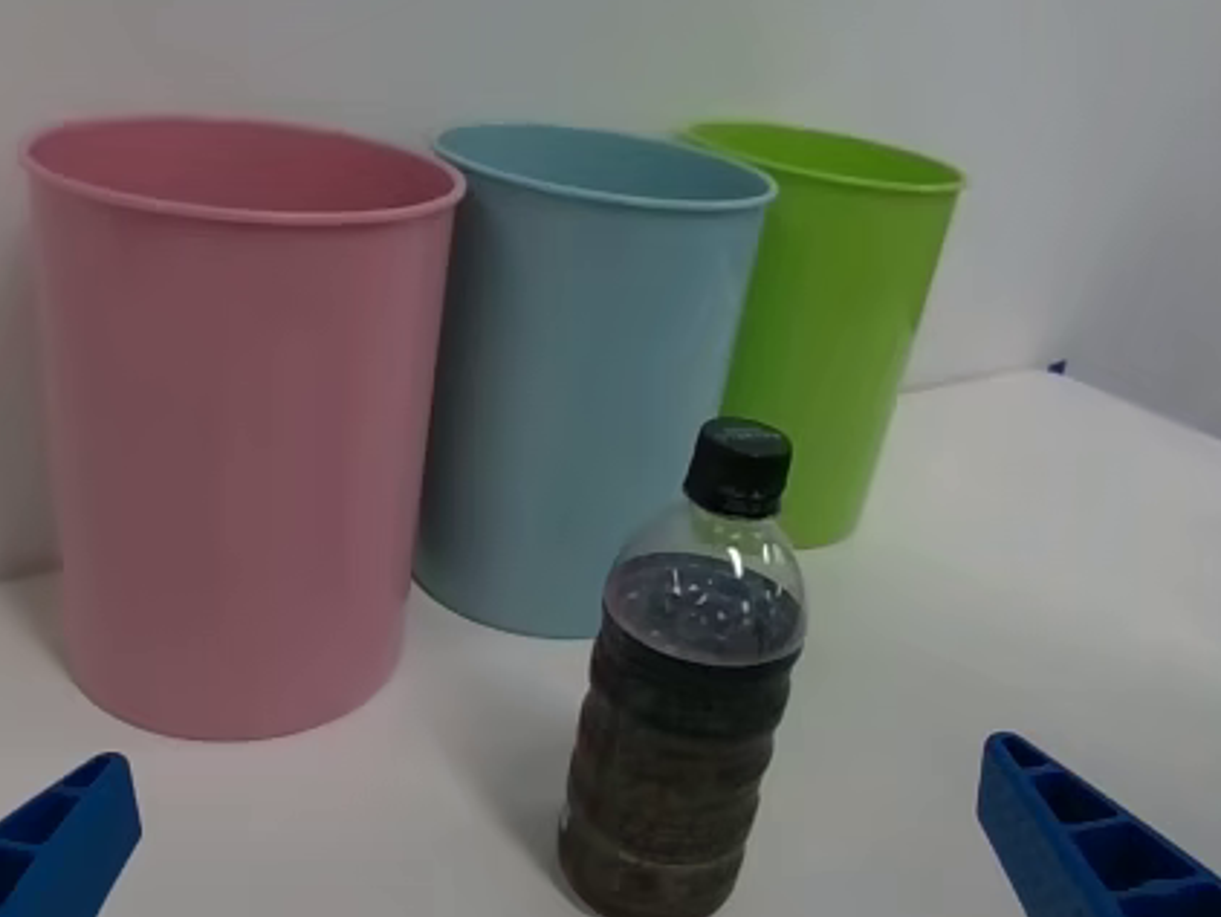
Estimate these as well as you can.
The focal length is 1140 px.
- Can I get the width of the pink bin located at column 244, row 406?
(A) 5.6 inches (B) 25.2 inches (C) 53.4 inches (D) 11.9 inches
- A
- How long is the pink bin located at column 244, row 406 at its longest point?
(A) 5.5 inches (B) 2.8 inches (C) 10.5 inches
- C
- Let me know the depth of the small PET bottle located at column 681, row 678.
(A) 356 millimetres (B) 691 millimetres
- A
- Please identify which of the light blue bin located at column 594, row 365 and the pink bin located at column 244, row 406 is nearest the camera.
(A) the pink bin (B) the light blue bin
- A
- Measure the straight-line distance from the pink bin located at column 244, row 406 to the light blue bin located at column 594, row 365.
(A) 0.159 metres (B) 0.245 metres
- A
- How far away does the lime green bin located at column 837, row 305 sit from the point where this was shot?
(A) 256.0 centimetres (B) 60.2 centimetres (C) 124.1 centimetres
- B
